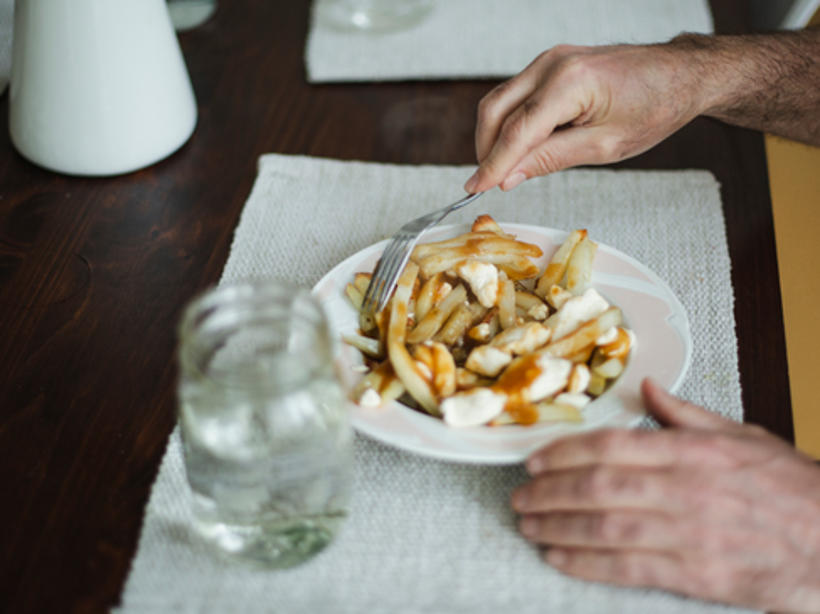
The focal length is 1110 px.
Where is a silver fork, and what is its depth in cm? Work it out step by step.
Pixel: (403, 254)
Edge pixels: (362, 312), (479, 192)
Apparent span = √((479 - 362)² + (312 - 192)²) = 168 px
Physical span ≈ 10.6 cm
Distance = focal length × physical span / apparent span = 1110 × 10.6 / 168 = 70.0 cm
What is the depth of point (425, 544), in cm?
60.3
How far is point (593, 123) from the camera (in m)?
0.795
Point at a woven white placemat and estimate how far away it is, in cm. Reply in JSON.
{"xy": [441, 508], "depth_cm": 62.0}
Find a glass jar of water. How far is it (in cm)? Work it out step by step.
Pixel: (263, 424)
Edge pixels: (246, 286), (280, 566)
Apparent span = √((280 - 246)² + (566 - 286)²) = 282 px
Physical span ≈ 14.1 cm
Distance = focal length × physical span / apparent span = 1110 × 14.1 / 282 = 55.5 cm
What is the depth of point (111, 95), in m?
0.796
